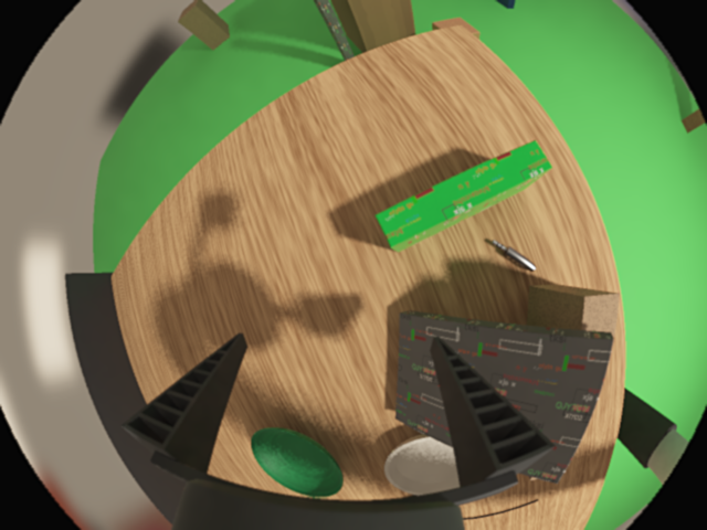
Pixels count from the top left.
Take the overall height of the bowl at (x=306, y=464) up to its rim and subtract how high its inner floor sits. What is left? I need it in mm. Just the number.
22
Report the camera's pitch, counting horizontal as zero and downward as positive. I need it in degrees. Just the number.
74
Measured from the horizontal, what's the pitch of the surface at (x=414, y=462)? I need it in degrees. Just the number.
0
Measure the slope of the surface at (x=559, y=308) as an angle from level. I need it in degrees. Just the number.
90
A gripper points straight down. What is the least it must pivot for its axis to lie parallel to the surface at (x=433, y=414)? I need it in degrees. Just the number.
53
